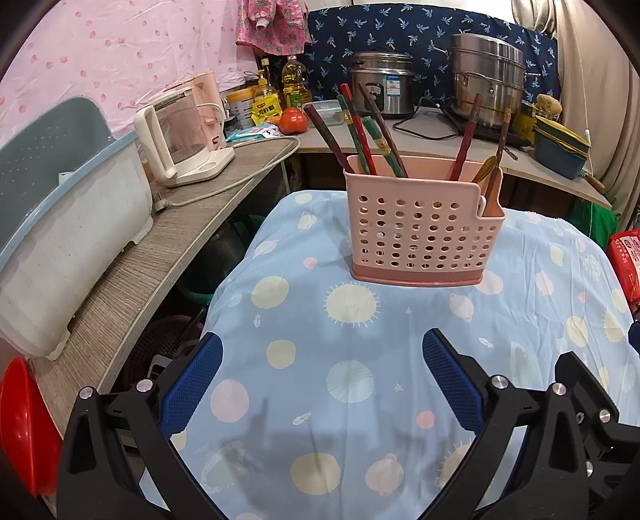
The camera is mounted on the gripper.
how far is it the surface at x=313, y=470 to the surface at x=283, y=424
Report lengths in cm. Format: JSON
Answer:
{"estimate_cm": 5.5}
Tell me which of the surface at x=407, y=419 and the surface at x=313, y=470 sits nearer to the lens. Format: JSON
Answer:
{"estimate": "surface at x=313, y=470"}
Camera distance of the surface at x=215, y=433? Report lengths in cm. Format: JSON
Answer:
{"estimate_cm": 18.9}
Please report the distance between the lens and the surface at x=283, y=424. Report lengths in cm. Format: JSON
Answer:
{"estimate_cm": 19.7}
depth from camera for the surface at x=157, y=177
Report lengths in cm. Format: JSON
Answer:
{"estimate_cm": 41.0}
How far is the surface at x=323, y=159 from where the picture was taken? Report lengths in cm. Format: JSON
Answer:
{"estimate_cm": 73.3}
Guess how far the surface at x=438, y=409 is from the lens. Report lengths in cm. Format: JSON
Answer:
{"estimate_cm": 18.6}
